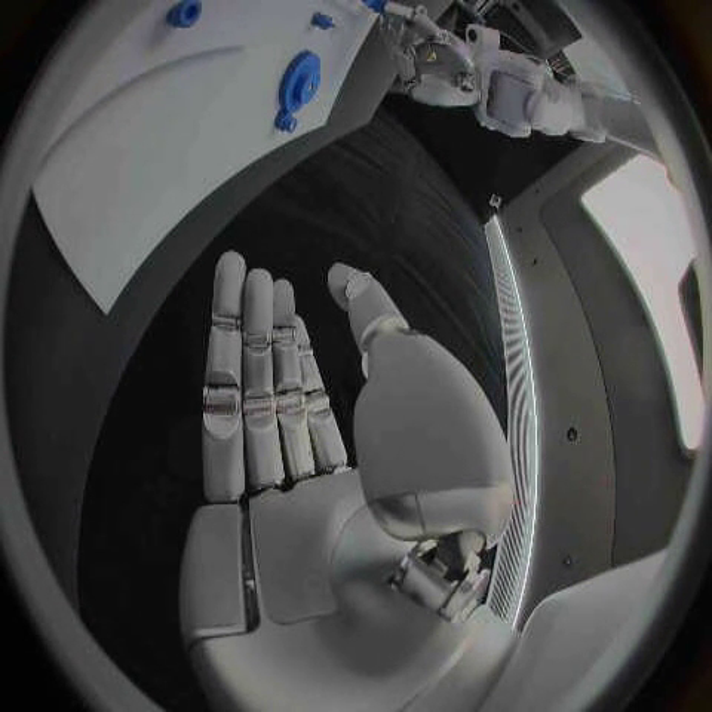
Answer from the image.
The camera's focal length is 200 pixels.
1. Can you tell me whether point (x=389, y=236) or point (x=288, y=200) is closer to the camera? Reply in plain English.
Of point (x=389, y=236) and point (x=288, y=200), the lower depth value goes to point (x=288, y=200).
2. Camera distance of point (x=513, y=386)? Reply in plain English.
As far as I can tell, point (x=513, y=386) is 122.7 cm from the camera.
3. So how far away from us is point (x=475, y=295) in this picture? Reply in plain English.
In this image, the depth of point (x=475, y=295) is roughly 132.9 cm.
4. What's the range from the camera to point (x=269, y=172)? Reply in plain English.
The distance from the camera to point (x=269, y=172) is 23.3 cm.
